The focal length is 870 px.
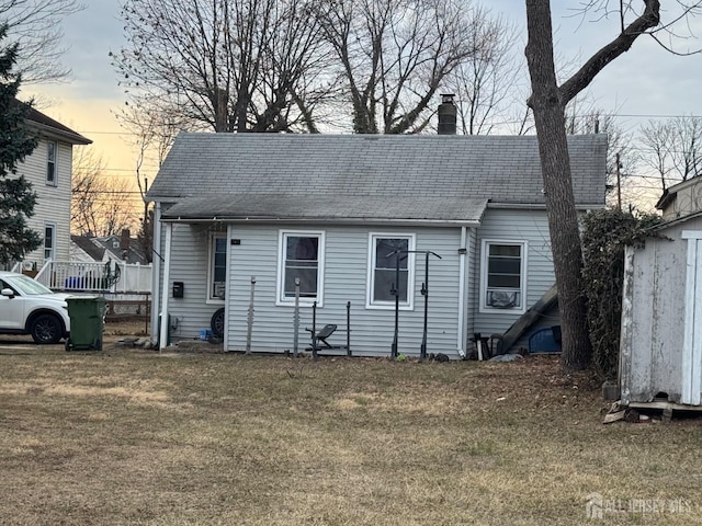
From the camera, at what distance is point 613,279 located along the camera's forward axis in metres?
10.4

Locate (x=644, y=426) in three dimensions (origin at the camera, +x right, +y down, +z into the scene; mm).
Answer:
(2999, 1676, 8859)

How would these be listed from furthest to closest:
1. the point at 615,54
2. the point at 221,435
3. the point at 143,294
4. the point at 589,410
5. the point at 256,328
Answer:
1. the point at 143,294
2. the point at 256,328
3. the point at 615,54
4. the point at 589,410
5. the point at 221,435

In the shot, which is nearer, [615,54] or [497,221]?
[615,54]

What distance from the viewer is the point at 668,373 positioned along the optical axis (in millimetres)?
9141

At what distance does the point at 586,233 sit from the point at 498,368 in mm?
2955

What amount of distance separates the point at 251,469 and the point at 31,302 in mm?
12505

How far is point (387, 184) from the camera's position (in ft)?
59.9

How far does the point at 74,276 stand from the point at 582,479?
2208cm

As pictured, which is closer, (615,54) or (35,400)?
(35,400)

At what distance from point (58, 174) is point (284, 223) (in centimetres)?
1662

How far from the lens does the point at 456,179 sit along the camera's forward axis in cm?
1814

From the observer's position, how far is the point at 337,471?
6.93 m

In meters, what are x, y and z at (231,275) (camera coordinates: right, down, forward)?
(-2.27, 0.24, 16.52)

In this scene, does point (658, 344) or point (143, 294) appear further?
point (143, 294)

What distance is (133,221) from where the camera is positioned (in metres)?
65.2

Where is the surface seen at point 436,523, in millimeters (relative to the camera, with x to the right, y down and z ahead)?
(533, 1633, 5434)

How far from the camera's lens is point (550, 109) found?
1237cm

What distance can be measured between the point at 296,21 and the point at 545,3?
66.0 feet

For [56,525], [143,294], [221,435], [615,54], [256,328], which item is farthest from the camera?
[143,294]

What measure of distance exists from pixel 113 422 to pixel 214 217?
7.78 m

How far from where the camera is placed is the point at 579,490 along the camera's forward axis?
6.27 m

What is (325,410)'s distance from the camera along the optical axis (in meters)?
10.1
